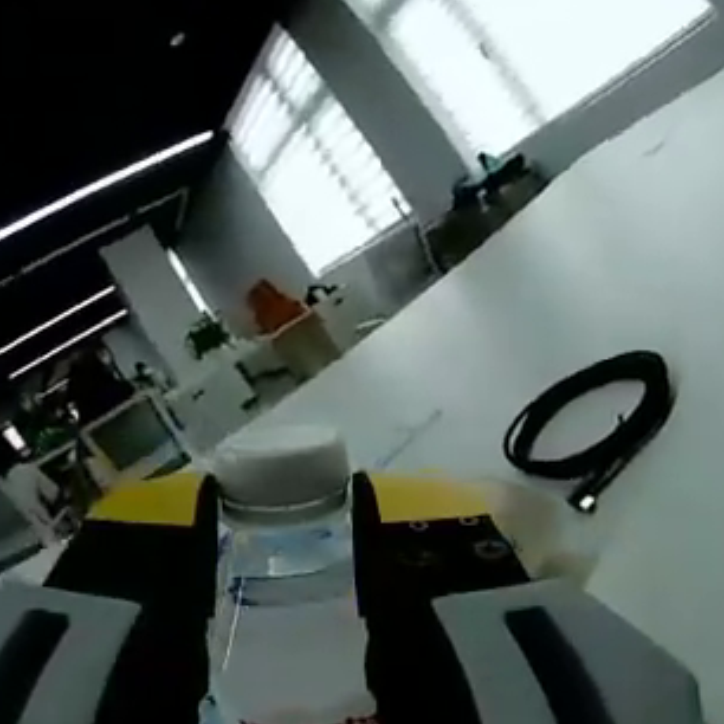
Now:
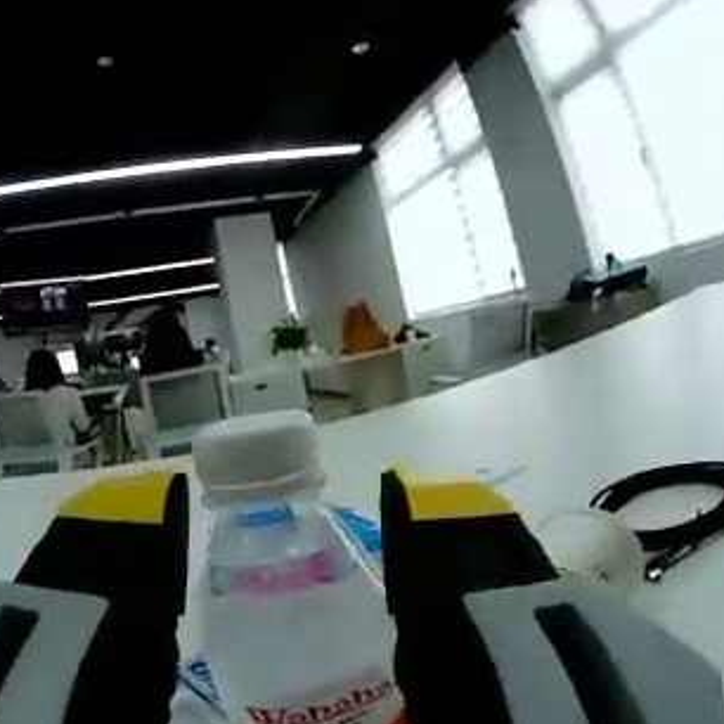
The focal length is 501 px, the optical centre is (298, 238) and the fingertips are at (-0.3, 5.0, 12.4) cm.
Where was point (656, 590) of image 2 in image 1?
[592, 522]
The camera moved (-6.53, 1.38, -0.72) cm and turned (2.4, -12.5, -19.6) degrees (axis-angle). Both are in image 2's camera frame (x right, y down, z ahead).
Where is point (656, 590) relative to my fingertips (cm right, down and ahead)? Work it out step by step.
In image 1: (592, 522)
Lens distortion: too large to triangulate
Depth by eye: about 17.9 cm
Right of the camera: about 21.0 cm
Down from the camera: about 20.5 cm
Offset = (right, down, depth) - fingertips = (21.0, 20.5, 17.9) - (-0.3, 5.0, 12.4) = (21.3, 15.5, 5.5) cm
Would the fingertips close on that exact spot? no
